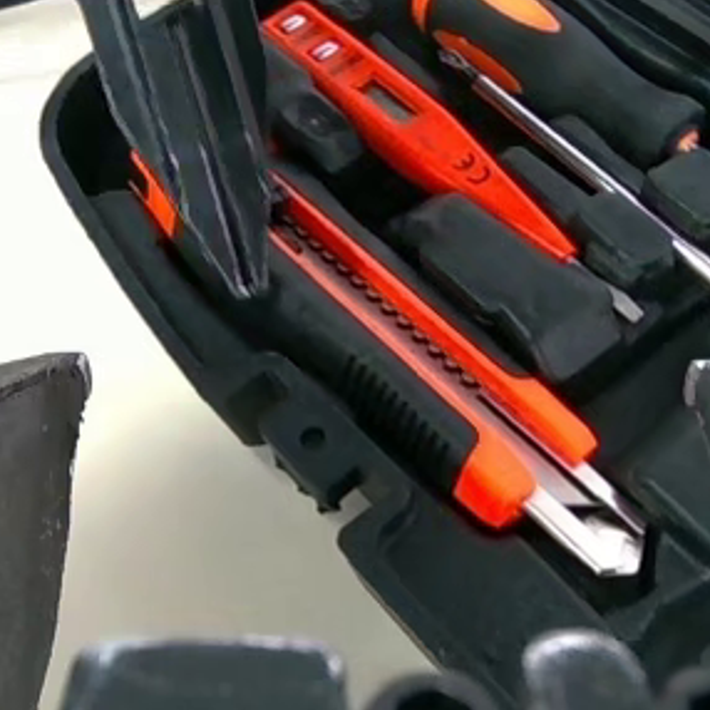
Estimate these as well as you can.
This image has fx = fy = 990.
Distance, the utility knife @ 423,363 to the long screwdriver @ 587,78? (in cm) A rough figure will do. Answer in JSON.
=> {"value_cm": 9}
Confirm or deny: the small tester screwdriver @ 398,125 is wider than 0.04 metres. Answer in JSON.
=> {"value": false}
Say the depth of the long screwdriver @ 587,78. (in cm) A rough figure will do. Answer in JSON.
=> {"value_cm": 23}
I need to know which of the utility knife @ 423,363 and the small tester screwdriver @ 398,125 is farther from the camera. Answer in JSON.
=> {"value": "small tester screwdriver"}
